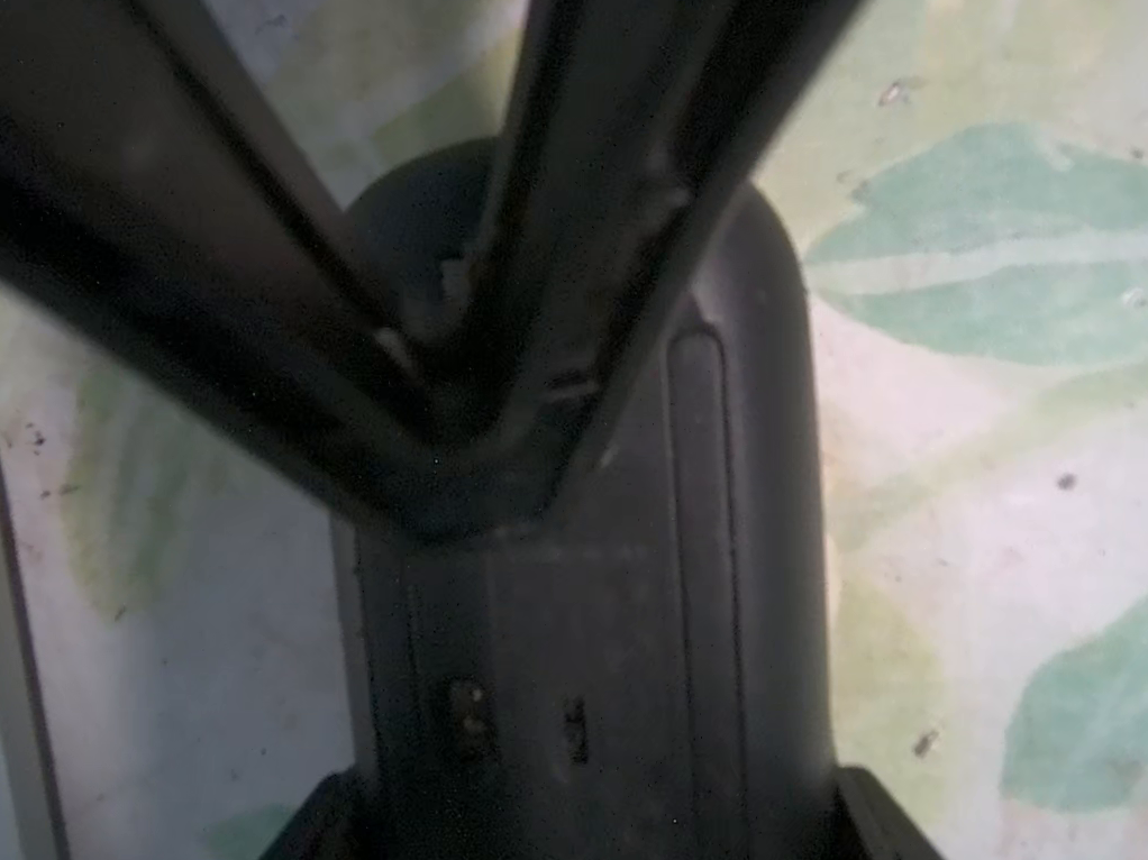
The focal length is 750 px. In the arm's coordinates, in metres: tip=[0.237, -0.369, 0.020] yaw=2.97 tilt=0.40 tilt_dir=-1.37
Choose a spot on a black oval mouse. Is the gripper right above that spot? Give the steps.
Black oval mouse: pixel (571, 684)
Spot straight below the gripper: (599, 782)
Offset right in the picture ~ 0.001 m
Offset up in the picture ~ 0.024 m
Picture right, in the arm's axes = (cos(yaw), sin(yaw)) = (cos(2.97), sin(2.97)) = (-0.985, 0.171)
Picture up, in the arm's axes = (-sin(yaw), cos(yaw)) = (-0.171, -0.985)
Move = offset right * picture right + offset up * picture up = 0.001 * (-0.985, 0.171) + 0.024 * (-0.171, -0.985) = (-0.005, -0.023) m
Goal = tip + move = (0.237, -0.369) + (-0.005, -0.023) = (0.232, -0.392) m
Length of the move = sqrt((-0.005)**2 + (-0.023)**2) = 0.024 m
Lined up (within 0.02 m)? 0.024 >= 0.02, so no
